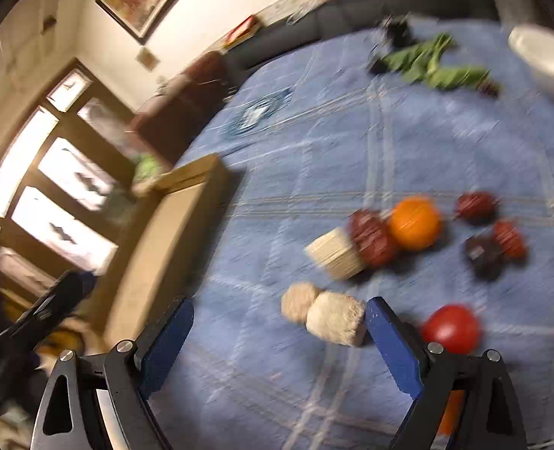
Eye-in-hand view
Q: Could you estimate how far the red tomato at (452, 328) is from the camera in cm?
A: 7.3 cm
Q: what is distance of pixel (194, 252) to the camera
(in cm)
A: 23.7 cm
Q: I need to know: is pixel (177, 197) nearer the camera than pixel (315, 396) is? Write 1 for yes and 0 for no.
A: 0
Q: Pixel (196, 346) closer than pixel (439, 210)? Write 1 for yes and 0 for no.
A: 0
